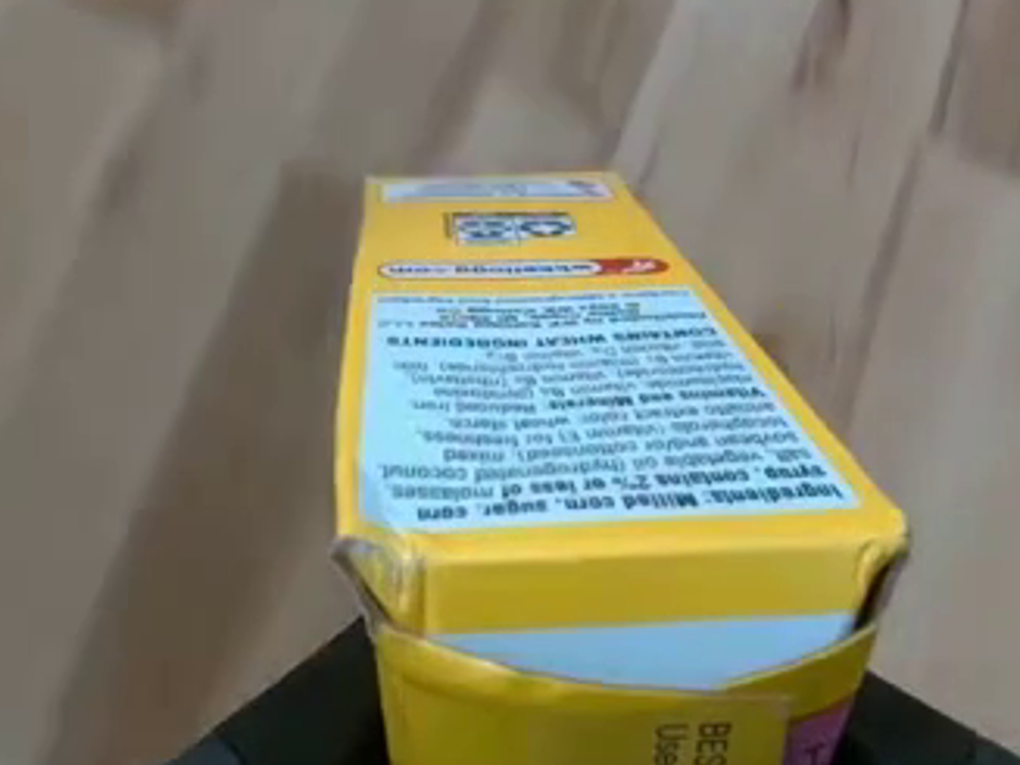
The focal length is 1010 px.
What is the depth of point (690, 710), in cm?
6.5
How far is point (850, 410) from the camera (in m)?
0.309
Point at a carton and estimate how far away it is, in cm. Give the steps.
Pixel: (625, 535)
Endpoints: (366, 602), (878, 602)
Apparent size = 878 - 366 = 512 px
True size ≈ 3.4 cm
Depth = focal length · true size / apparent size = 1010 · 3.4 / 512 = 6.7 cm
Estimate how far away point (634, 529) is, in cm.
6.6
